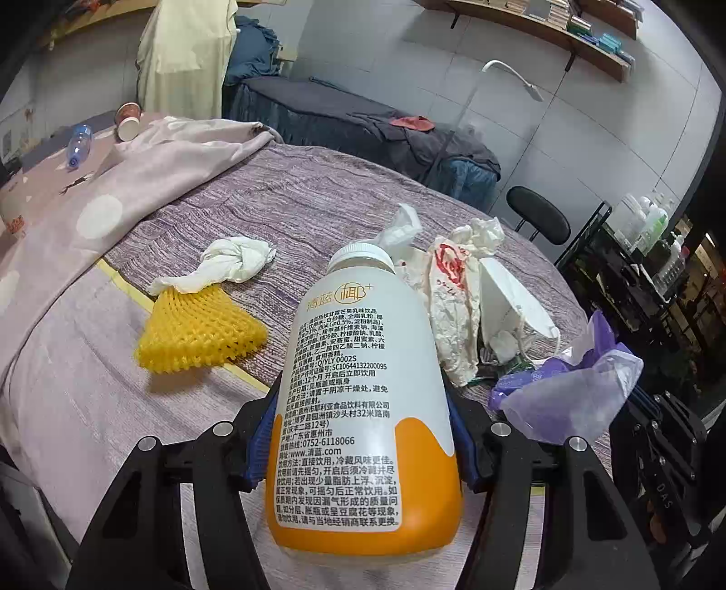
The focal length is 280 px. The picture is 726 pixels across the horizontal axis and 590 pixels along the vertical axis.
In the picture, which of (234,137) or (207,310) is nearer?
(207,310)

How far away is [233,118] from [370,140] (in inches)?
49.74

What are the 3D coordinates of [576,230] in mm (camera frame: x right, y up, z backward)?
(951, 334, -955)

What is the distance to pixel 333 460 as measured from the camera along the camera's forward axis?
2.37 inches

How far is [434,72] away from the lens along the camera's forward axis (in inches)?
44.19

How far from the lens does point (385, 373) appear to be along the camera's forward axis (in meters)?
0.08

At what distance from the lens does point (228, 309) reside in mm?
197

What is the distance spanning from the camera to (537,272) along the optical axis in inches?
15.20

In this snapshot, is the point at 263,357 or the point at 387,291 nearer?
the point at 387,291

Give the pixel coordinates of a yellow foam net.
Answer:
(199, 331)

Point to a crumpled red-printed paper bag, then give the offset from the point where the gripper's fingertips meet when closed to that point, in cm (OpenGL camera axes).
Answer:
(454, 300), offset (7.5, 3.8, -9.2)

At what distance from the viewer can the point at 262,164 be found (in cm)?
43.8

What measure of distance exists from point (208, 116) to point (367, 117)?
0.80m

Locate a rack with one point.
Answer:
[635, 254]

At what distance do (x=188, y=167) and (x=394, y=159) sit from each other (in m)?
0.60

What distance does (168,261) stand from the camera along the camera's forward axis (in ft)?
0.79

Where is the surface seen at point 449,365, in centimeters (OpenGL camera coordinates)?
(6.8, -4.9, -21.2)

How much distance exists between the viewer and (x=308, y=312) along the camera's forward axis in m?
0.10

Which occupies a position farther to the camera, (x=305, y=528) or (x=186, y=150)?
(x=186, y=150)

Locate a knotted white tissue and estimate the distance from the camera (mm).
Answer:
(231, 263), 237 mm

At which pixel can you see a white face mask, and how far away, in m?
[508, 304], 0.244 m

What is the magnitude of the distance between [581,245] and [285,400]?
873 millimetres

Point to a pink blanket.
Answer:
(113, 191)
